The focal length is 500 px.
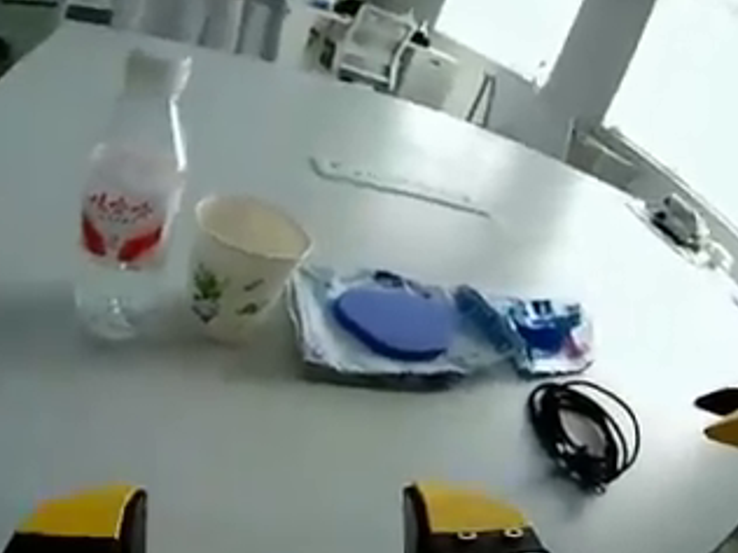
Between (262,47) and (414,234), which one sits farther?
(262,47)

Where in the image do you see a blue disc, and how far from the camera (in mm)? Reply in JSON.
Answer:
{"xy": [386, 323], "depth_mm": 388}

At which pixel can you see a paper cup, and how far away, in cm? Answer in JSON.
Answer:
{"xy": [239, 264], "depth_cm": 27.1}

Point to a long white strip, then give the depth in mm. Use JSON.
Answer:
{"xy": [398, 183], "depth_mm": 689}

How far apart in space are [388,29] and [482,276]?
3201mm

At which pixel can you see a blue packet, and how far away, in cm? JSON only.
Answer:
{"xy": [524, 327], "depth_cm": 45.2}

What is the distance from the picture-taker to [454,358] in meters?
0.389

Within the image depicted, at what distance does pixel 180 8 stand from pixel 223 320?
103.7 cm

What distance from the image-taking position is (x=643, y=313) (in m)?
0.728

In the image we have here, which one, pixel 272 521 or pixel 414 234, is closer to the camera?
pixel 272 521

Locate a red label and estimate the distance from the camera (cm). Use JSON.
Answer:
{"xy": [127, 222], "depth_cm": 22.5}

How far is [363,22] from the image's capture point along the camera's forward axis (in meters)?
3.147

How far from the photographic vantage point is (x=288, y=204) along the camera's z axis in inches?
19.97

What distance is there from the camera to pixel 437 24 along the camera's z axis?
4.324 metres

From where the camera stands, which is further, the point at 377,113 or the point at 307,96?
the point at 377,113

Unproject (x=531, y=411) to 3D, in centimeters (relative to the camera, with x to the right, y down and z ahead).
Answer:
(14.1, 11.2, 39.3)

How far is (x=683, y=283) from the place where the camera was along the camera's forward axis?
1.064 metres

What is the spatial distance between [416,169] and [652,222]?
4.003ft

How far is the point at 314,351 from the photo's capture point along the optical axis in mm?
322

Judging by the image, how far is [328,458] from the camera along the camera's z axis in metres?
0.275

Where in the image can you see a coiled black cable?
[582,428]

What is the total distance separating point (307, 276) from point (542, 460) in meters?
0.243

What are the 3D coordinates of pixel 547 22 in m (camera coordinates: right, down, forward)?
(1.448, -1.903, 3.255)
